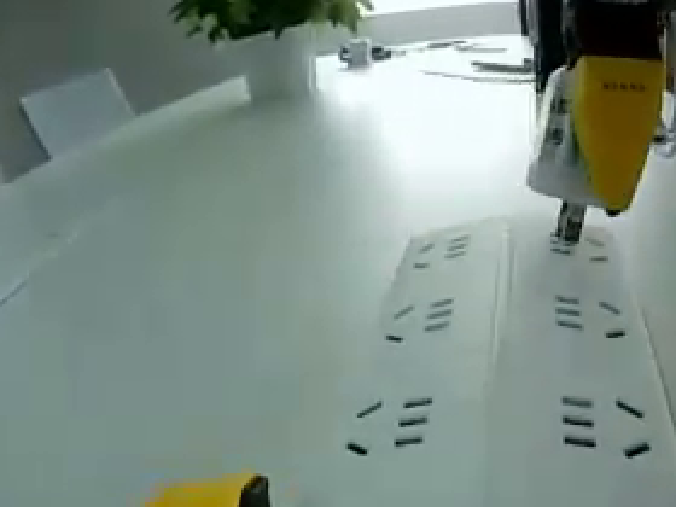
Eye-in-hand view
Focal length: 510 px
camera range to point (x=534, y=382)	5 inches.
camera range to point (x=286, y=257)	12 inches.
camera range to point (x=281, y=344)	9 inches.
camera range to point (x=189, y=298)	11 inches.
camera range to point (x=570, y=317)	6 inches.
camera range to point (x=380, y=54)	51 inches.
